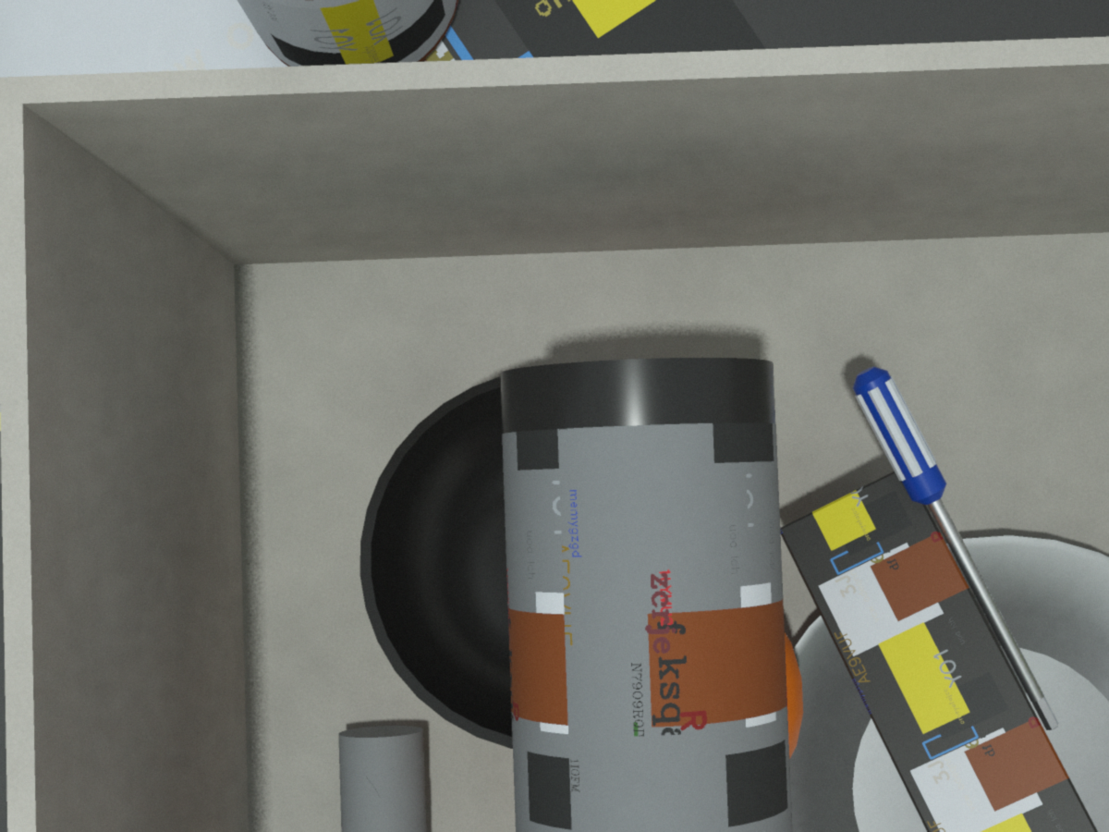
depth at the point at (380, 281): 544 mm.
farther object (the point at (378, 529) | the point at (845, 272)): The point at (845, 272).
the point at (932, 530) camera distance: 475 mm.
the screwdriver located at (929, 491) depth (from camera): 468 mm.
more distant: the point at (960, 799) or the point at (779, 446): The point at (779, 446).
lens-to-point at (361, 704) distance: 536 mm.
